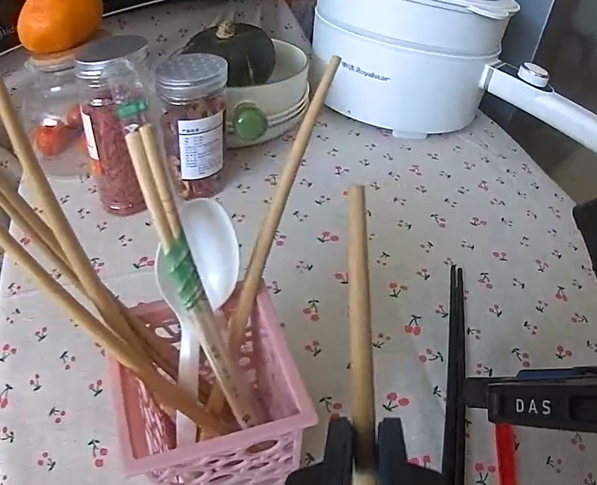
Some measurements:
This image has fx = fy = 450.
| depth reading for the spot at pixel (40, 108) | 15.0 inches |
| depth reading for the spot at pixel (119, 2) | 18.0 inches |
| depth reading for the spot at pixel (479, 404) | 9.1 inches |
